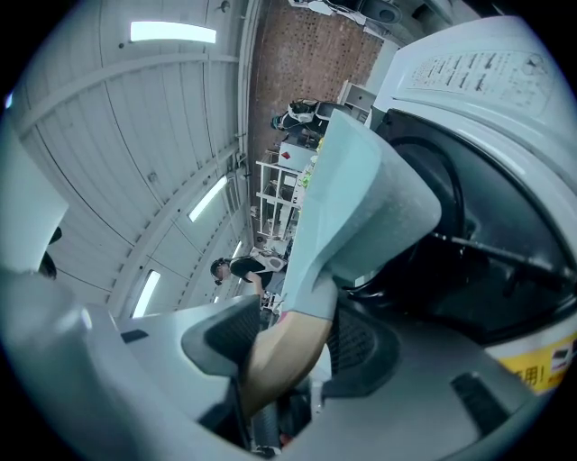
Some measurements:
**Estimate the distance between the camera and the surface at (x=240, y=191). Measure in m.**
~3.88 m

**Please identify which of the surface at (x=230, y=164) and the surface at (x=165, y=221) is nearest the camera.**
the surface at (x=165, y=221)

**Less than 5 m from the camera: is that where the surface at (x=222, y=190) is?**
yes

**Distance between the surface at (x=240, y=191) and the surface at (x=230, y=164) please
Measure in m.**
~0.85 m

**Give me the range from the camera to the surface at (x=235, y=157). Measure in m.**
~3.20 m

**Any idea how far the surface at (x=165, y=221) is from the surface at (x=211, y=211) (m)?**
~1.58 m

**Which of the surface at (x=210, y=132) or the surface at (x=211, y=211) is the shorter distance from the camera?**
the surface at (x=210, y=132)

